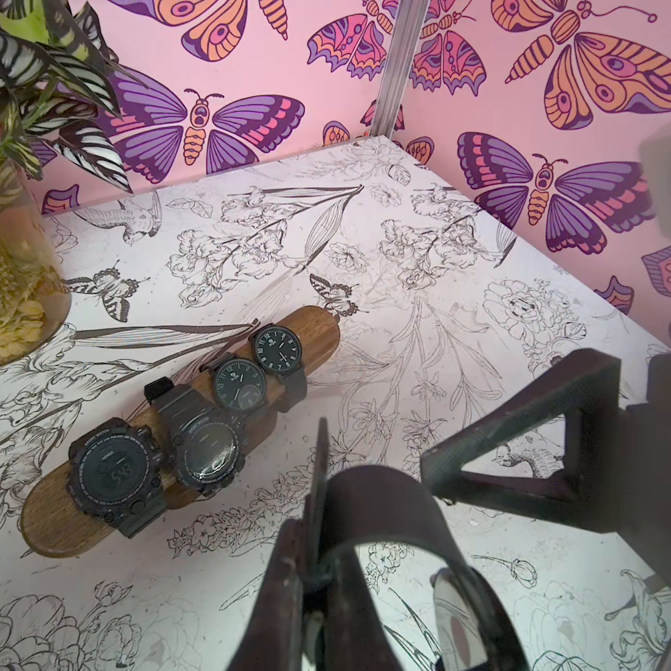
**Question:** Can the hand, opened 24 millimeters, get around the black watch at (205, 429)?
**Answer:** no

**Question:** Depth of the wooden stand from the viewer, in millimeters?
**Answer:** Maybe 218 millimeters.

